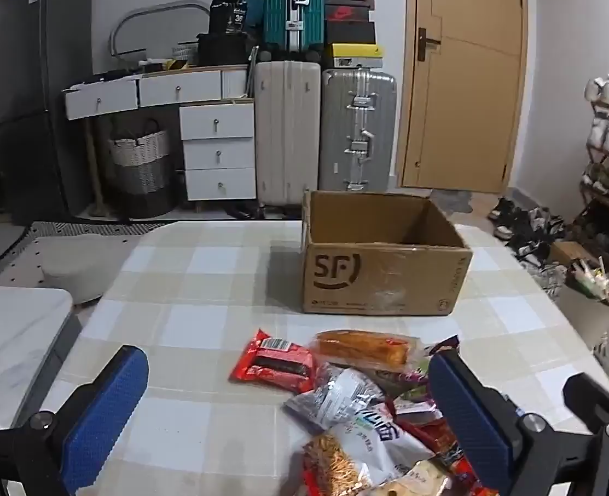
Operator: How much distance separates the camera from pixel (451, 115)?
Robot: 94 in
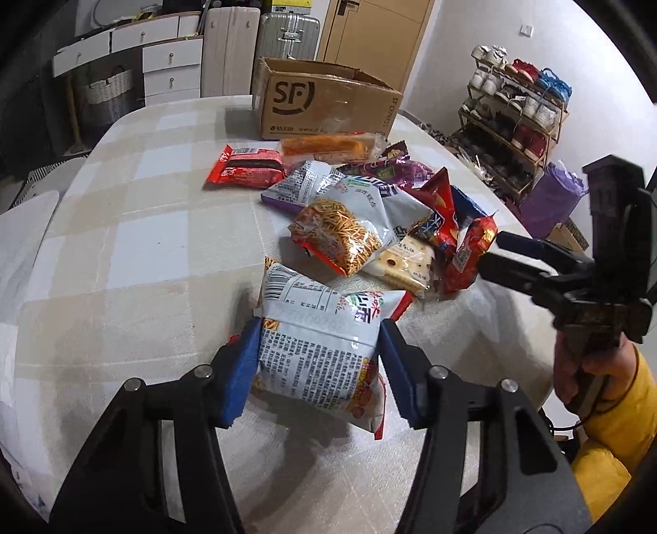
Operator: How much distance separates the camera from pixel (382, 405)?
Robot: 4 in
